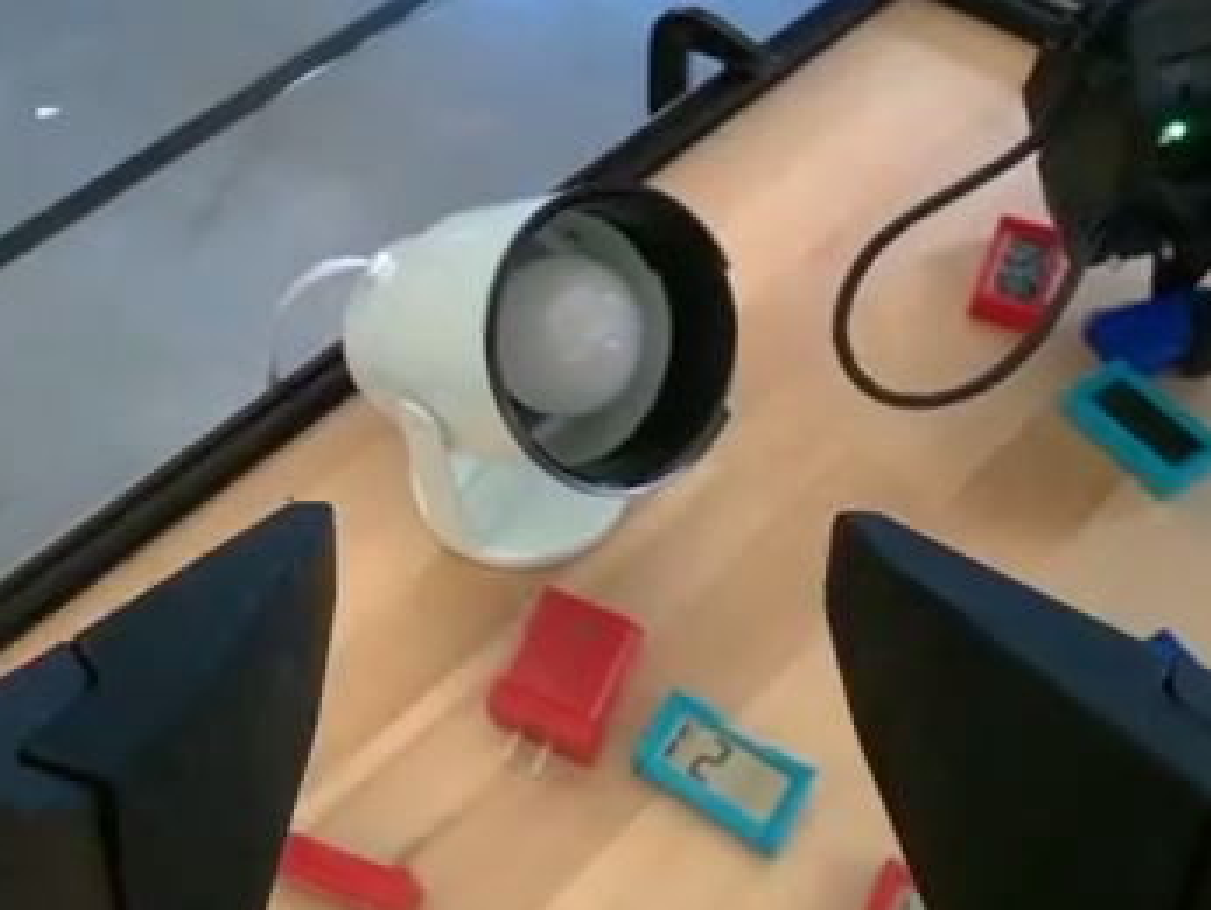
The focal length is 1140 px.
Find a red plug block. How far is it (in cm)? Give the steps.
Position in the image: (551, 698)
Endpoints: (537, 740), (596, 605)
Apparent size = √((596 − 537)² + (740 − 605)²) = 147 px
Real size ≈ 5.9 cm
Depth = focal length × real size / apparent size = 1140 × 5.9 / 147 = 45.8 cm
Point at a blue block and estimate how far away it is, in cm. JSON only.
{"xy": [1142, 330], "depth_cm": 53.3}
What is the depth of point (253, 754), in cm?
8.2
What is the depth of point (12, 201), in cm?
199.3
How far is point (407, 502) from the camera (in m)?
0.536
